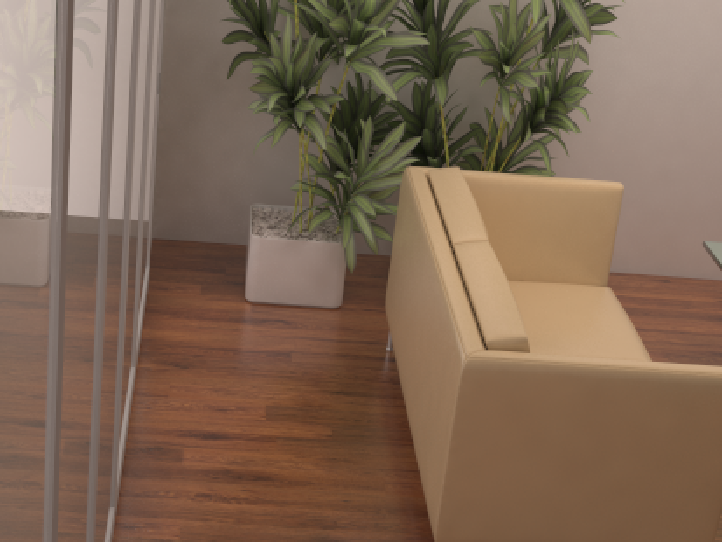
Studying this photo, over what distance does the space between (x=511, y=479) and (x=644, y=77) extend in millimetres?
3065

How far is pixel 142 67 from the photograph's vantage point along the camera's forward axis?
4783 mm

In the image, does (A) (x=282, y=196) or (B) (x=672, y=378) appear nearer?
(B) (x=672, y=378)

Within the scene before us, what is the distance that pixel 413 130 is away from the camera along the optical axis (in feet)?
22.2

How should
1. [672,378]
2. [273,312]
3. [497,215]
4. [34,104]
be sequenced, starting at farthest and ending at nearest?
[273,312] > [497,215] > [672,378] > [34,104]

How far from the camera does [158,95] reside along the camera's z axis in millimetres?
6374

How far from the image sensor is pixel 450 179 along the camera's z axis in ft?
19.3

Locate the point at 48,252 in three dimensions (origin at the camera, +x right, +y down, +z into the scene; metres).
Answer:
(-0.44, -0.03, 2.15)

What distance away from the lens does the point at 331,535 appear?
4991mm

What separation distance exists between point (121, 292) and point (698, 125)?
371 cm

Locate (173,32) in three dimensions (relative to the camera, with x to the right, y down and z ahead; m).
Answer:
(-0.84, -1.07, 6.94)

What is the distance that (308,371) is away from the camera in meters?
6.12

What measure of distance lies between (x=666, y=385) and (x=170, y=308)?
263cm

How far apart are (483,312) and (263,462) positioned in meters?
1.11

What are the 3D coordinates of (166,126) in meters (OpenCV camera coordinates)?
(-0.89, -0.66, 7.10)

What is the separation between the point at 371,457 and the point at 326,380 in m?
0.62

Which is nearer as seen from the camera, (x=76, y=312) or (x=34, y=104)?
(x=34, y=104)

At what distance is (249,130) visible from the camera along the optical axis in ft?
23.4

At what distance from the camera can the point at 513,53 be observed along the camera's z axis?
6230 millimetres

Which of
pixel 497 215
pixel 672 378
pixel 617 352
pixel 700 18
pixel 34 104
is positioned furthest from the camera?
pixel 700 18

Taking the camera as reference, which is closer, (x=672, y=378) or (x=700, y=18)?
(x=672, y=378)

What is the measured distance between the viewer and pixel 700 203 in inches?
293

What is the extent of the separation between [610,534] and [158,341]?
2.24m
